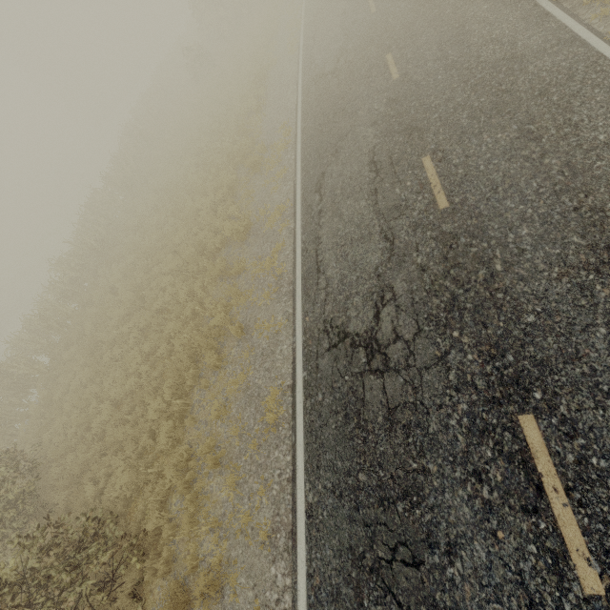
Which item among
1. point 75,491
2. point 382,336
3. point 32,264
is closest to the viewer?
point 382,336

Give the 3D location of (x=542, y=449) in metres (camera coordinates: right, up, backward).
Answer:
(2.98, -1.81, -3.82)

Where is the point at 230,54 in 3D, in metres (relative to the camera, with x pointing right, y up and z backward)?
(-5.59, 18.70, -22.80)

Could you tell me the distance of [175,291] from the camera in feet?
36.0

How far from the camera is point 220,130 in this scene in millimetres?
16438

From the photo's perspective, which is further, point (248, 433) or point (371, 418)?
point (248, 433)

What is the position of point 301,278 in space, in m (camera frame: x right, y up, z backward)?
(-0.08, 0.67, -7.74)

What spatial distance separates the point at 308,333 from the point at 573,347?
4454 mm

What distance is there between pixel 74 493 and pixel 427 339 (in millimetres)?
10076

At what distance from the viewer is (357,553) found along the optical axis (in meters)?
4.41

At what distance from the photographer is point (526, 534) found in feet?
11.7

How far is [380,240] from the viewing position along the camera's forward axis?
22.2 ft

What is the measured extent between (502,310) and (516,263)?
872 mm

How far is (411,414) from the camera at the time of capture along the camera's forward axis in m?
4.83

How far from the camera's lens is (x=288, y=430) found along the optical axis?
6133 millimetres

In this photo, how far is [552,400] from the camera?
3982mm

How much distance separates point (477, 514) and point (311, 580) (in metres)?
2.70

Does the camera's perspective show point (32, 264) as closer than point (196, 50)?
No

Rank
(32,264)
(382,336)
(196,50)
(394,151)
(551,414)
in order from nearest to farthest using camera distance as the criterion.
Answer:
(551,414)
(382,336)
(394,151)
(196,50)
(32,264)

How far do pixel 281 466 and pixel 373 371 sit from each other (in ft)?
8.44

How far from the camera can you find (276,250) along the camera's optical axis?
8.98m

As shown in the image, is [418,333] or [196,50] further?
[196,50]
